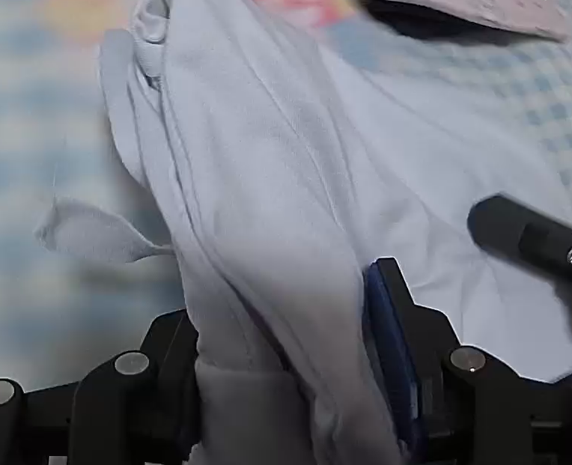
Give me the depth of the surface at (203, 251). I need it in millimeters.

105 millimetres

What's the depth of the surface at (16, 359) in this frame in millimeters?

135 millimetres

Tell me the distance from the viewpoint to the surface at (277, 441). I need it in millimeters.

102 millimetres

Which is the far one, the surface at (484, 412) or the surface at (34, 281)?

The surface at (34, 281)

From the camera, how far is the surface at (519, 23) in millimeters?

333 millimetres

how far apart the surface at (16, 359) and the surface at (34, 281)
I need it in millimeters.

29 millimetres

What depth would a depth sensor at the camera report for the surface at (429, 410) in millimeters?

75 millimetres

